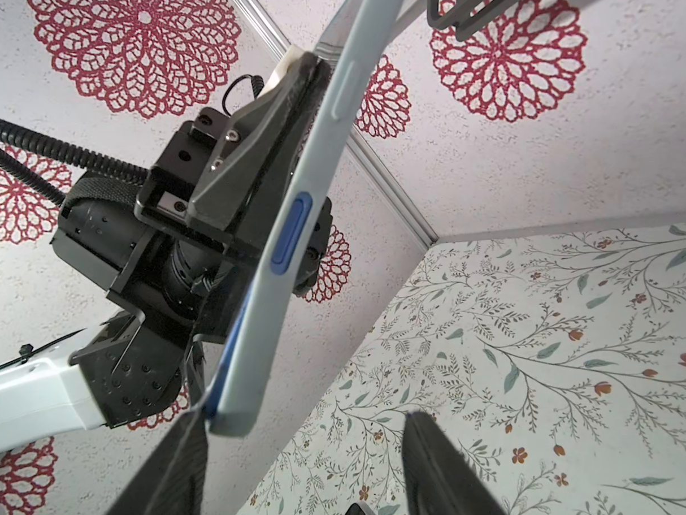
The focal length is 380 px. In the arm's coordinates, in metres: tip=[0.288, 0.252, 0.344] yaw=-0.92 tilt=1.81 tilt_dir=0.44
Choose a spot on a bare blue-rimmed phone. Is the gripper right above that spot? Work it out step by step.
Bare blue-rimmed phone: at (357, 31)
Spot straight below the gripper: (303, 433)
Offset right in the picture ≈ 0.076 m
Offset up in the picture ≈ 0.030 m
Picture right, in the arm's axes = (cos(yaw), sin(yaw)) = (cos(-0.92), sin(-0.92)) = (0.606, -0.796)
Picture up, in the arm's axes = (-sin(yaw), cos(yaw)) = (0.796, 0.606)
Move = offset right · picture right + offset up · picture up = 0.076 · (0.606, -0.796) + 0.030 · (0.796, 0.606) = (0.070, -0.042) m
New position = tip + move = (0.288, 0.252) + (0.070, -0.042) = (0.358, 0.210) m
Length of the move = √(0.070² + (-0.042)²) = 0.082 m
Lined up (within 0.02 m)? 0.082 ≥ 0.02, so no
